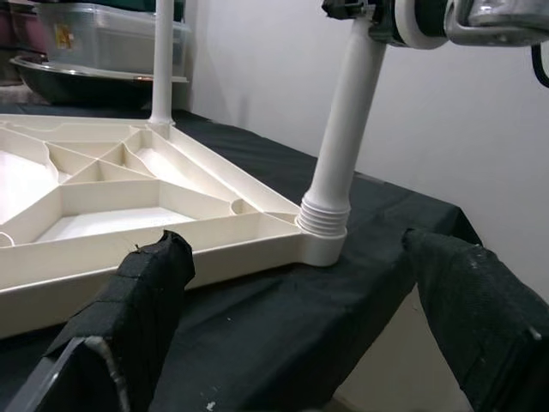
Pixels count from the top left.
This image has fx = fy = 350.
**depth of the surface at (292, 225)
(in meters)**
0.343 meters

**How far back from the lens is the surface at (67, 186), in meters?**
0.349 meters

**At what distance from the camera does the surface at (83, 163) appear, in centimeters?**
45.2 centimeters

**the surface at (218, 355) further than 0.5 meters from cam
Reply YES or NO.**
NO

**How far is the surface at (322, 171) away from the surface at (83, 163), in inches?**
12.5 inches

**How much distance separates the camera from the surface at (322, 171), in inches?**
13.1 inches

